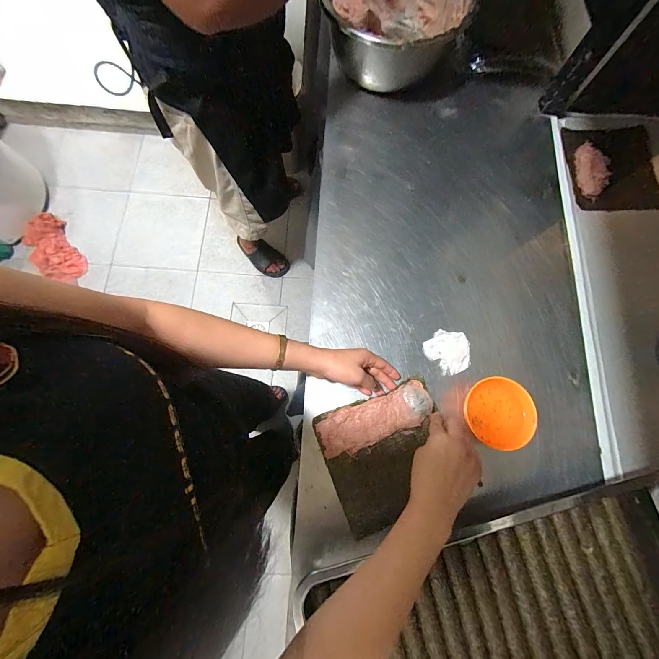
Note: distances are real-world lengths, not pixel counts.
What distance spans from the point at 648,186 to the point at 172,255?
5.242 ft

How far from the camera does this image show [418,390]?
18.99 inches

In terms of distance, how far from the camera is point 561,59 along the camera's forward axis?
0.61m

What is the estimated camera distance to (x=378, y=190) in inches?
23.13

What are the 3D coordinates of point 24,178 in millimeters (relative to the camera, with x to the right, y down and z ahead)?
(-1448, -716, 1443)

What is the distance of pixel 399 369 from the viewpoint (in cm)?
51.4

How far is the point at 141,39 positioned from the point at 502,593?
1.11m

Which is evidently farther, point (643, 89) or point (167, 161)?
point (167, 161)

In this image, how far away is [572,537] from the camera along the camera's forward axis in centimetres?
43.2

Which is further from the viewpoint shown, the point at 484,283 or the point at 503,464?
the point at 484,283

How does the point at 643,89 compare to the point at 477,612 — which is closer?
the point at 477,612

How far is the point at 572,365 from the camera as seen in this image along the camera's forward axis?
1.711ft

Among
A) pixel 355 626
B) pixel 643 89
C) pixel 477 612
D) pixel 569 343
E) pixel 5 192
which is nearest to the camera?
pixel 355 626

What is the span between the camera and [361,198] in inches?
23.01

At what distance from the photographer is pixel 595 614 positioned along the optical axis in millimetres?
411

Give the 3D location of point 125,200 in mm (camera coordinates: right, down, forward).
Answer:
(-1019, -646, 1521)

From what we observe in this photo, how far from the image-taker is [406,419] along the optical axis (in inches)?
18.70

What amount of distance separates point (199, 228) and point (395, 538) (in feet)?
5.03

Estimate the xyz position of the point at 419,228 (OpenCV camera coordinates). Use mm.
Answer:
(170, -191, 574)

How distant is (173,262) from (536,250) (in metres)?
1.41

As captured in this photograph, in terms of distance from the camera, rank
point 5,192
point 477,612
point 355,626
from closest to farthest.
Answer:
point 355,626
point 477,612
point 5,192

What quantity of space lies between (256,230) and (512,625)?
109.0 centimetres

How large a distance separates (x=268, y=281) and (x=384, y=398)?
1.06 meters
